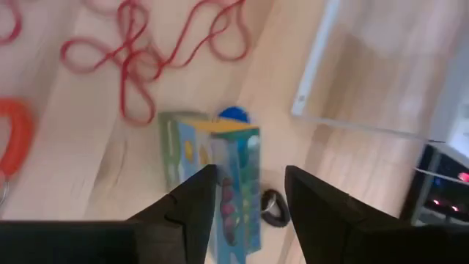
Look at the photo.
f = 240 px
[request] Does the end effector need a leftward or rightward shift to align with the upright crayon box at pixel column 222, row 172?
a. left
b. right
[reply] a
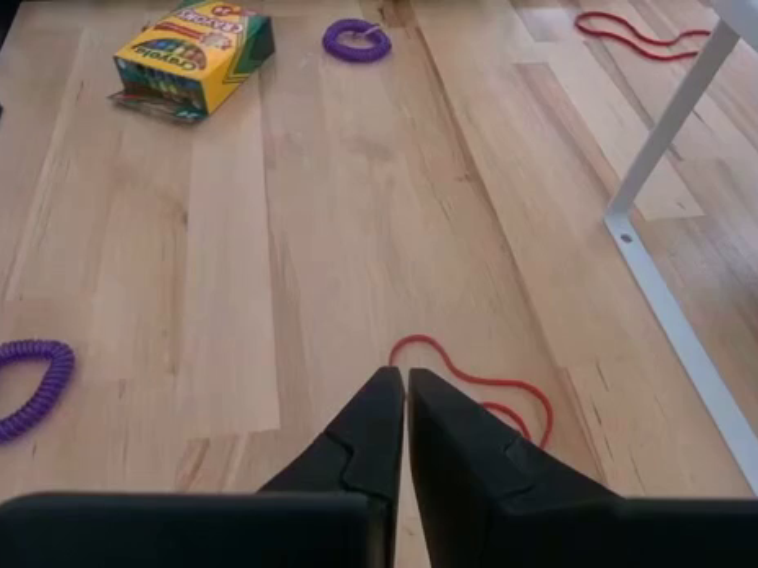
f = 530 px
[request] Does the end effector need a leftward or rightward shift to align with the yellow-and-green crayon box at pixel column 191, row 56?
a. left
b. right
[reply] a
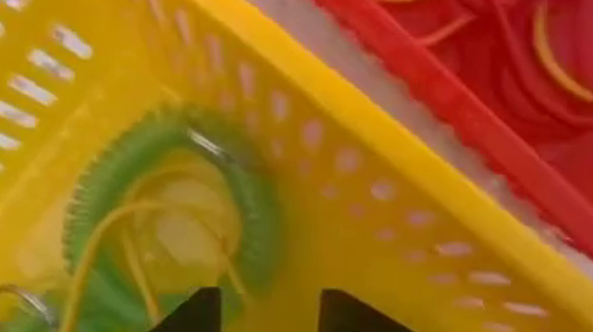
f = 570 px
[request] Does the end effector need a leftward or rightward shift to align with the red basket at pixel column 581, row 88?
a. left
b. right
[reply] b
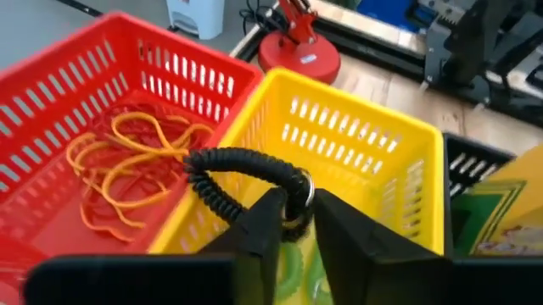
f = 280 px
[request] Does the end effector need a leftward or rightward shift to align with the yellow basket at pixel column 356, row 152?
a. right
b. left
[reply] a
